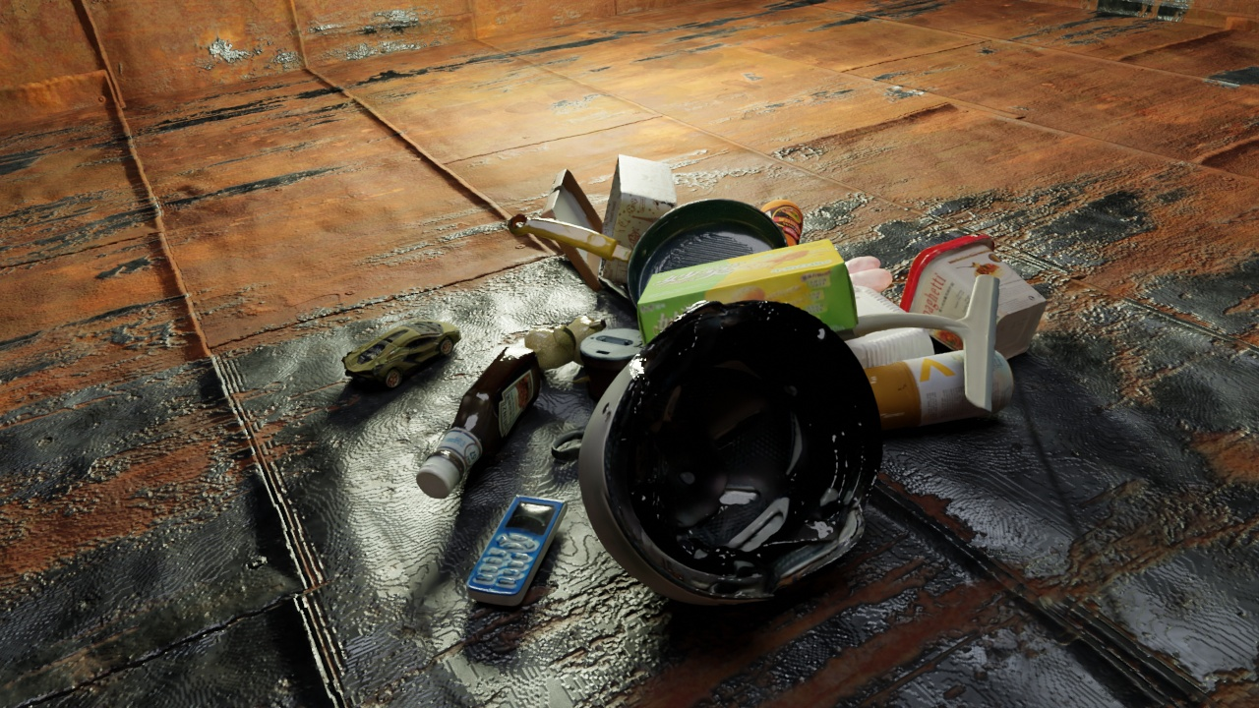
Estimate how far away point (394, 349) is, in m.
1.060
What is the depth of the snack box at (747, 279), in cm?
94.5
